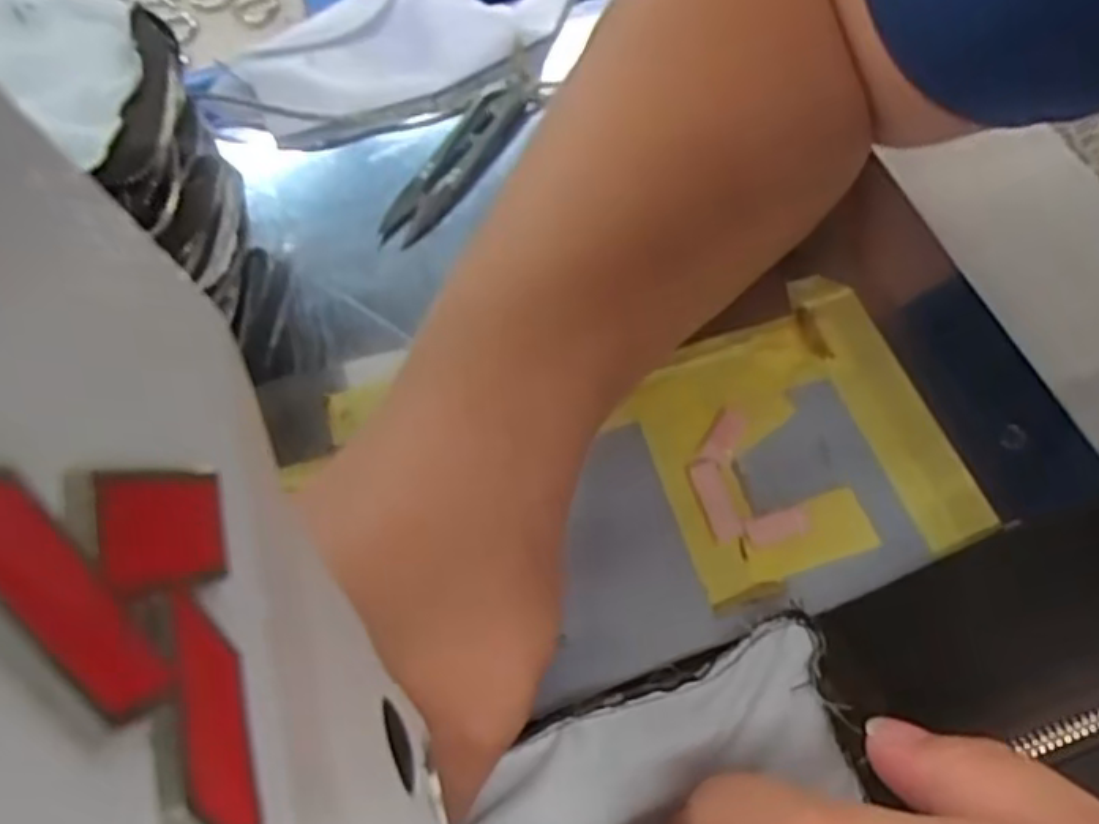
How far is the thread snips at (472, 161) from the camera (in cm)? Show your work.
Edges: (529, 75), (385, 245)
Physical size ≈ 10.0 cm
Apparent size = √((529 - 385)² + (245 - 75)²) = 223 px
Focal length ≈ 890 px
Depth = focal length × physical size / apparent size = 890 × 10.0 / 223 = 39.9 cm
